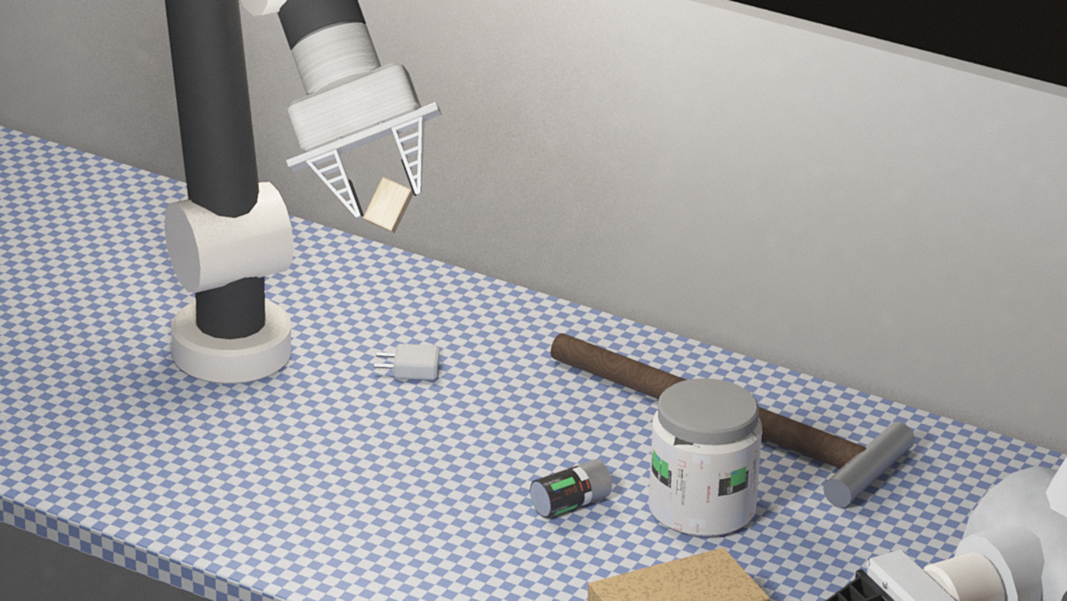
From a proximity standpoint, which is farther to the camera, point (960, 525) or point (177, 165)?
point (177, 165)

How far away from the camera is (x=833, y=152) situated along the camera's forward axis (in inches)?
117.36

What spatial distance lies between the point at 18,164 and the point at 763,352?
761 mm

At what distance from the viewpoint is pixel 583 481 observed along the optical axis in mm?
2611

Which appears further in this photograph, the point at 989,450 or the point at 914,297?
the point at 914,297

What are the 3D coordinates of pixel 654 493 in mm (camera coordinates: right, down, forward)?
(100, 159, 2601)

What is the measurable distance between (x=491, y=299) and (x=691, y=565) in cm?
51.4

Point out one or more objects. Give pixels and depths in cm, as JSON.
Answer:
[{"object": "plug", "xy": [412, 361], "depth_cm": 278.6}, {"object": "jar", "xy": [705, 457], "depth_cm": 255.0}]

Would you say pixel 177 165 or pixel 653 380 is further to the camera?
pixel 177 165

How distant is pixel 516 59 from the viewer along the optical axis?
312.1 cm

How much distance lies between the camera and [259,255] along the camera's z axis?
107.74 inches

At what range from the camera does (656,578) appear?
246.2 cm

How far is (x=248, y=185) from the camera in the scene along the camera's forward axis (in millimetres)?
2727

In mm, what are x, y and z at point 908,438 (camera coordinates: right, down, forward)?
(320, 118, 2696)

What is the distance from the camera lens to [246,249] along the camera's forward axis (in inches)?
107.43

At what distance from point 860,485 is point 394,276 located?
0.541 m

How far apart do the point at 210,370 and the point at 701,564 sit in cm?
52.8

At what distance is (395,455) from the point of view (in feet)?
8.822
